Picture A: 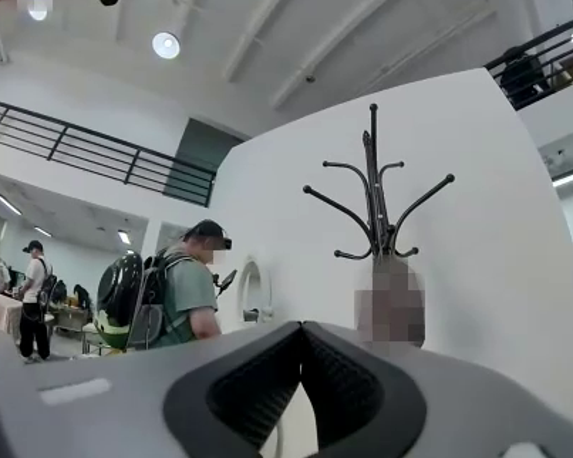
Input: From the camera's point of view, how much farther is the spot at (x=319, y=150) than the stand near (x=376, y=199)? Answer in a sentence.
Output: How much farther the spot at (x=319, y=150) is than the stand near (x=376, y=199) from the camera: 2.8 ft.
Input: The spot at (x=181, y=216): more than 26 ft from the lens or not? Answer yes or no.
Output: No
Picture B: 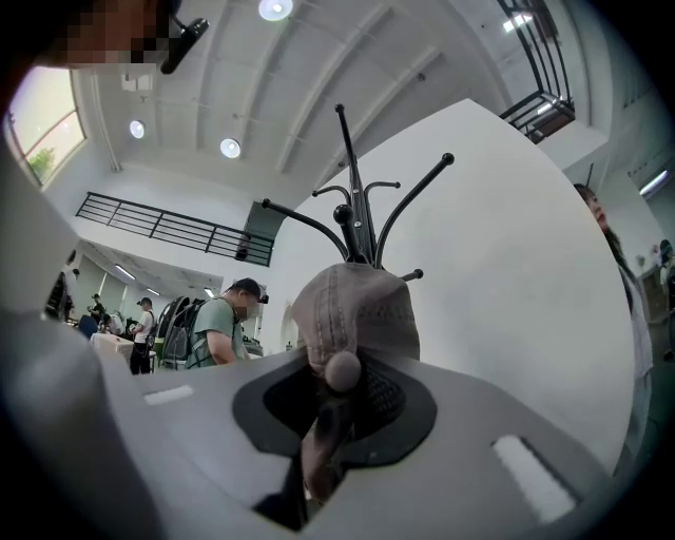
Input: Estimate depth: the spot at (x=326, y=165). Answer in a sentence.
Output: Seen from the camera, the spot at (x=326, y=165) lies at a depth of 16.4 ft.
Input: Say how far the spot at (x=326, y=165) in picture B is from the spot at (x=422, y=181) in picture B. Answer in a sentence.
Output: The real-world distance between the spot at (x=326, y=165) in picture B and the spot at (x=422, y=181) in picture B is approximately 19.4 ft.
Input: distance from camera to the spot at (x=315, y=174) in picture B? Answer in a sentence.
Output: The estimated depth of the spot at (x=315, y=174) in picture B from the camera is 17.6 ft.
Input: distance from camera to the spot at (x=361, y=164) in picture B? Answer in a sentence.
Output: The distance from the camera to the spot at (x=361, y=164) in picture B is 3.3 ft.
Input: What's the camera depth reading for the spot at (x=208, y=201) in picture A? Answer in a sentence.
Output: The spot at (x=208, y=201) in picture A appears at a camera distance of 14.1 ft.
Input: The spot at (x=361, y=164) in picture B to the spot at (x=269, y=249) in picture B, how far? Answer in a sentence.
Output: A straight line from the spot at (x=361, y=164) in picture B to the spot at (x=269, y=249) in picture B would be 12.8 ft long.
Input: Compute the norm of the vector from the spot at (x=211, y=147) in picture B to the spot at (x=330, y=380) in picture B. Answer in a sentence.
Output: The Euclidean distance from the spot at (x=211, y=147) in picture B to the spot at (x=330, y=380) in picture B measures 22.1 ft.
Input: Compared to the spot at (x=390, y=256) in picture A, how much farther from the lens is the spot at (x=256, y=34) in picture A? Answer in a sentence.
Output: The depth gap between the spot at (x=390, y=256) in picture A and the farther spot at (x=256, y=34) in picture A is 11.0 ft.
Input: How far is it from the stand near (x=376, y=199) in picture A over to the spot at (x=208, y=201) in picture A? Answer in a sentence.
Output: The spot at (x=208, y=201) in picture A lies at a distance from the stand near (x=376, y=199) in picture A of about 13.9 ft.
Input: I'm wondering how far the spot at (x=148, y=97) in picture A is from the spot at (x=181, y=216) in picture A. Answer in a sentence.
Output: The real-world distance between the spot at (x=181, y=216) in picture A and the spot at (x=148, y=97) in picture A is approximately 10.1 ft.
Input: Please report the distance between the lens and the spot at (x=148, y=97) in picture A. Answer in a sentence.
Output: The scene depth at the spot at (x=148, y=97) in picture A is 13.3 ft.
